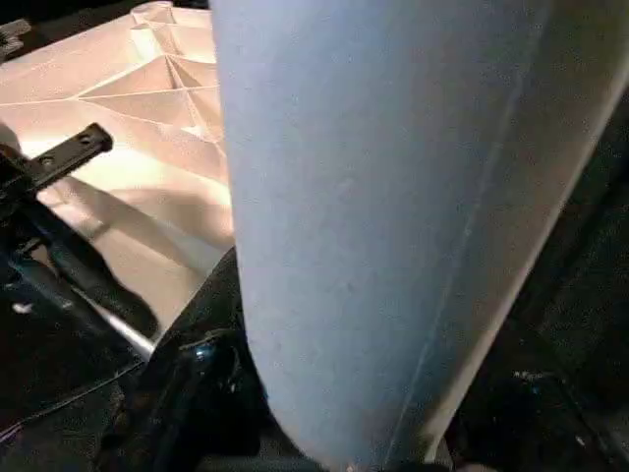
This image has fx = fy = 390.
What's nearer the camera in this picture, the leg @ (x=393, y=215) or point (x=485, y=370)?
The leg @ (x=393, y=215), it seems.

